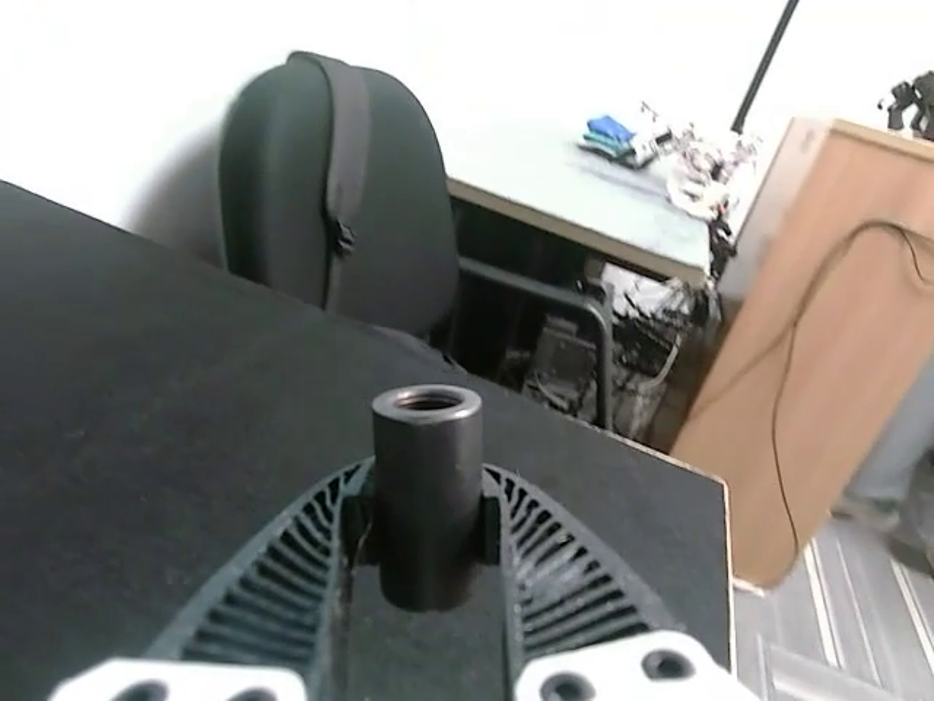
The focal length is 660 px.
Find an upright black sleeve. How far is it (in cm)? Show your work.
Location: (426, 482)
Endpoints: (375, 498), (480, 498)
Span in the image = 480 - 375 = 105 px
Physical span ~ 1.8 cm
Distance = focal length * physical span / span in the image = 660 * 1.8 / 105 = 11.3 cm
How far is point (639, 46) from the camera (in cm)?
164.5
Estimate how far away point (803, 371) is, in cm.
109.0
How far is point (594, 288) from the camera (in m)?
1.276
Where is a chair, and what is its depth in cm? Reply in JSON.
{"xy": [336, 190], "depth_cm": 58.6}
